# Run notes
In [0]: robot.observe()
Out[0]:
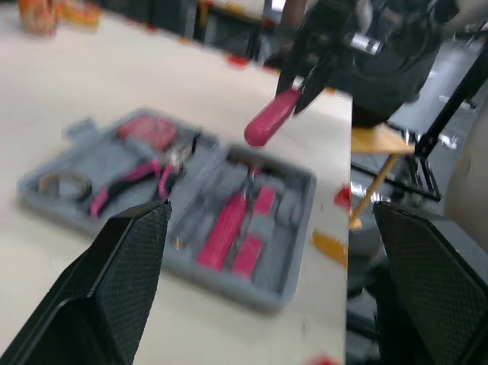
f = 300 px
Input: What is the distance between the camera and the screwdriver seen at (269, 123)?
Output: 26.9 centimeters
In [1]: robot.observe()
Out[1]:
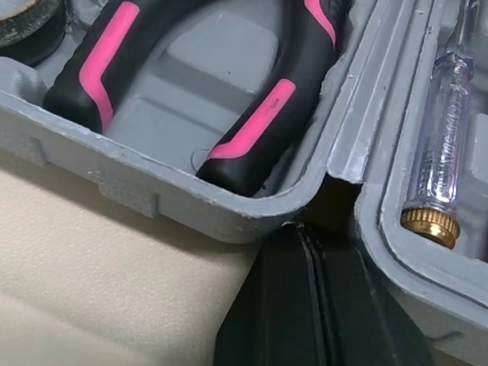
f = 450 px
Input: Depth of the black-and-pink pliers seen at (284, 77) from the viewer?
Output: 10.2 centimeters
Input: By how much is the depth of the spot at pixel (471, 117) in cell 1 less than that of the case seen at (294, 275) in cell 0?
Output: 13.0 centimeters
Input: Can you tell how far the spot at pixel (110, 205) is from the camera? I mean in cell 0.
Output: 26.2 centimeters
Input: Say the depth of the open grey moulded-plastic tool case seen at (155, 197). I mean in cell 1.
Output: 8.7 centimeters
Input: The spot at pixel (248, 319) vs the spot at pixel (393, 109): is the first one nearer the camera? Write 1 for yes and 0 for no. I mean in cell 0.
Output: 1
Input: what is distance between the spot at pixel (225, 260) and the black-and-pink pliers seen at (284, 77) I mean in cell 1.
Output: 4.3 centimeters
